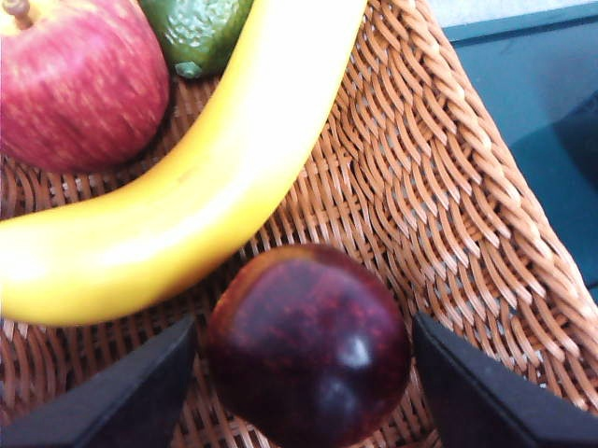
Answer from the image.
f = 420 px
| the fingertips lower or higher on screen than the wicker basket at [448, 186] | Lower. |
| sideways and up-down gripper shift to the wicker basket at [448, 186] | Right by 0.050 m, then up by 0.030 m. |
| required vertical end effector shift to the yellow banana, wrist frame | Up by 0.038 m. |
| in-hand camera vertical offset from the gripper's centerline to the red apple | Up by 0.065 m. |
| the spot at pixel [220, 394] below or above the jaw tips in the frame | Below. |
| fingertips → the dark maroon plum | 0.019 m. |
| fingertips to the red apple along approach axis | 0.028 m. |
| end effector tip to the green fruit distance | 0.115 m. |
